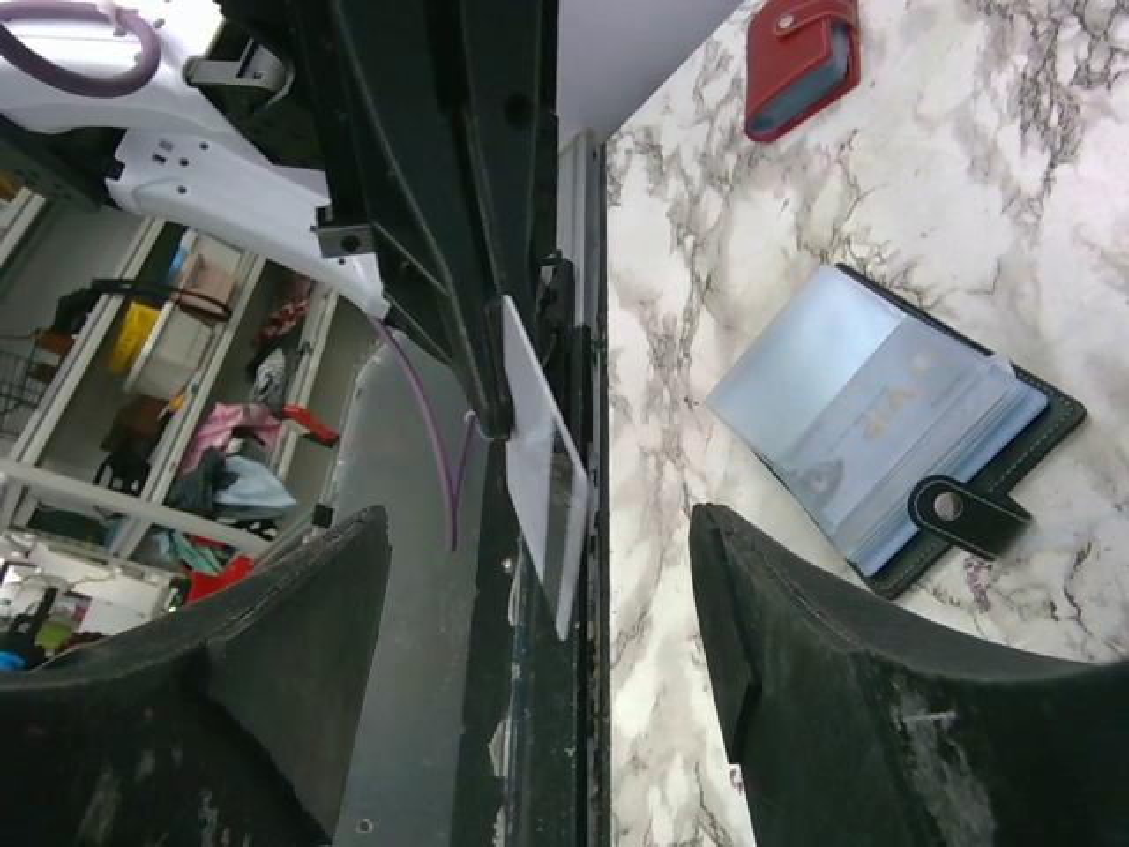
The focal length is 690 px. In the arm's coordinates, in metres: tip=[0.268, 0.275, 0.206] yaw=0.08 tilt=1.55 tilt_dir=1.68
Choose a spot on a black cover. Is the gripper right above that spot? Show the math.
Black cover: at (1064, 413)
Where the gripper would land: (954, 694)
Error right in the picture ≈ 0.074 m
Error up in the picture ≈ 0.081 m
Picture right, in the arm's axes = (cos(yaw), sin(yaw)) = (cos(0.08), sin(0.08)) = (0.997, 0.080)
Picture up, in the arm's axes = (-sin(yaw), cos(yaw)) = (-0.080, 0.997)
Move = error right · picture right + error up · picture up = 0.074 · (0.997, 0.080) + 0.081 · (-0.080, 0.997) = (0.067, 0.087) m
Target = tip + move = (0.268, 0.275) + (0.067, 0.087) = (0.335, 0.362) m
Distance to move = √(0.067² + 0.087²) = 0.110 m
Lined up (within 0.02 m)? 0.110 ≥ 0.02, so no
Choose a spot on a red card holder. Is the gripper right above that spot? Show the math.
Red card holder: at (801, 57)
Where the gripper would land: (954, 694)
Error right in the picture ≈ 0.050 m (as if seen from straight overhead; perspective puts the point's pixel left of the landing spot)
Error up in the picture ≈ 0.369 m
Picture right, in the arm's axes = (cos(yaw), sin(yaw)) = (cos(0.08), sin(0.08)) = (0.997, 0.080)
Picture up, in the arm's axes = (-sin(yaw), cos(yaw)) = (-0.080, 0.997)
Move = error right · picture right + error up · picture up = 0.050 · (0.997, 0.080) + 0.369 · (-0.080, 0.997) = (0.020, 0.372) m
Target = tip + move = (0.268, 0.275) + (0.020, 0.372) = (0.288, 0.647) m
Distance to move = √(0.020² + 0.372²) = 0.373 m
Lined up (within 0.02 m)? 0.373 ≥ 0.02, so no
